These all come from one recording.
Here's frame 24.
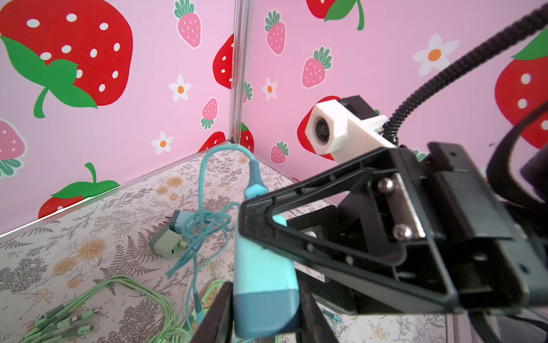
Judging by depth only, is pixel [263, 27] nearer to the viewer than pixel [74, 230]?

no

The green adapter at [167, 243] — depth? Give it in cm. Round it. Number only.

36

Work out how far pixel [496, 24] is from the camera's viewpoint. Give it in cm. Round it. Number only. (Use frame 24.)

34

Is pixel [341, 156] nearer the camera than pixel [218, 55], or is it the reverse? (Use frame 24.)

pixel [341, 156]

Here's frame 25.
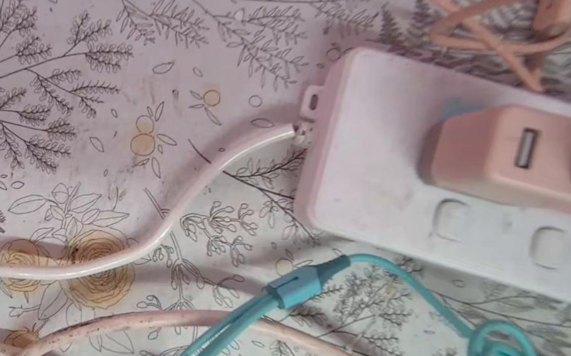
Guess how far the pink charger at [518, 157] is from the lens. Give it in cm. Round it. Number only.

17

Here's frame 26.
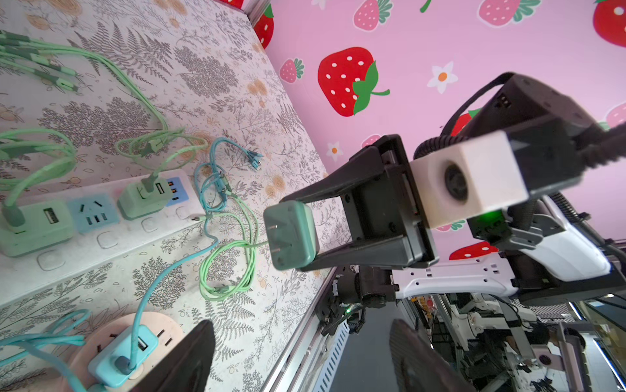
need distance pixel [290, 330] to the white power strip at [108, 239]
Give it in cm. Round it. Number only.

31

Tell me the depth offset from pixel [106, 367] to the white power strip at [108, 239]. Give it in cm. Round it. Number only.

6

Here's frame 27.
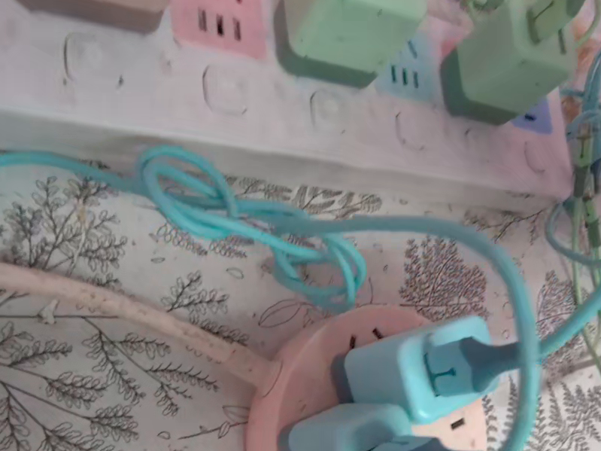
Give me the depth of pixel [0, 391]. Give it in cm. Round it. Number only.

17

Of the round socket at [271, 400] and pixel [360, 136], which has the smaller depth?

round socket at [271, 400]

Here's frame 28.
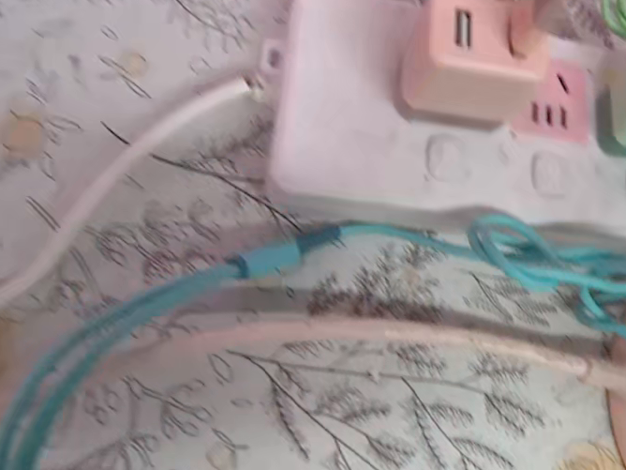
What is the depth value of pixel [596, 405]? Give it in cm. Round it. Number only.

24

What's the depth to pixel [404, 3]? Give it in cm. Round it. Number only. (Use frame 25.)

24

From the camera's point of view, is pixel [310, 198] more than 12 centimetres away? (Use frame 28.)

yes

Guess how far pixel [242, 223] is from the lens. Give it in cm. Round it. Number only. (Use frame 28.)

24

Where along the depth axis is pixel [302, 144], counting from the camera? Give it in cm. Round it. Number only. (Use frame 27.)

21

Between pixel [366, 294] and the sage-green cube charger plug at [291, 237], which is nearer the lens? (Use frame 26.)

sage-green cube charger plug at [291, 237]

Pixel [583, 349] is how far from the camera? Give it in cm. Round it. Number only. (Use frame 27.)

29

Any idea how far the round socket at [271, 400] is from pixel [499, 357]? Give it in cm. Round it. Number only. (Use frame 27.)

9

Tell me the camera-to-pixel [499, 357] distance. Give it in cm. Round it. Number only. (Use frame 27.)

12

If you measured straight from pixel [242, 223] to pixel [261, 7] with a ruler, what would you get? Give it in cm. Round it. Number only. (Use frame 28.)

8

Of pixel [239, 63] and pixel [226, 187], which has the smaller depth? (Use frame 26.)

pixel [226, 187]

